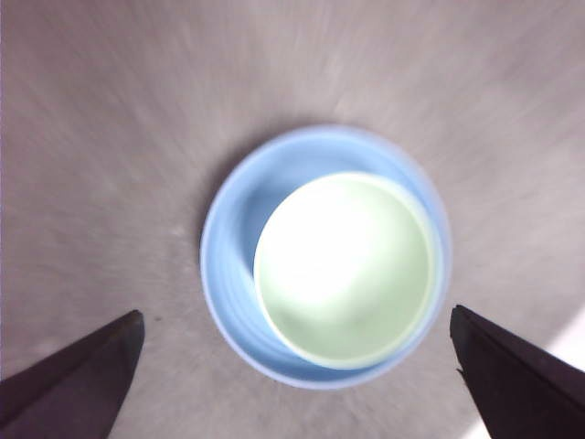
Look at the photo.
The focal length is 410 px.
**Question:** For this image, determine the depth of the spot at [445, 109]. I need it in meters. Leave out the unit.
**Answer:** 0.363

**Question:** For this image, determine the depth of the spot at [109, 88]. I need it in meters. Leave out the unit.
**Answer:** 0.309

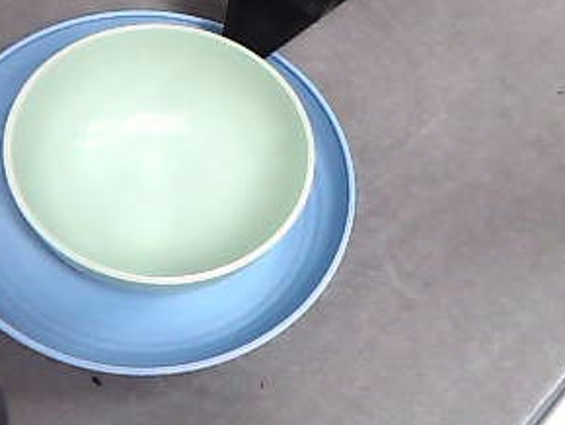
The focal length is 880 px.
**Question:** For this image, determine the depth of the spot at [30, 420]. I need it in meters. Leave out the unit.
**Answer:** 0.396

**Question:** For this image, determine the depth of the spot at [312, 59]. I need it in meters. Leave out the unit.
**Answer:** 0.506

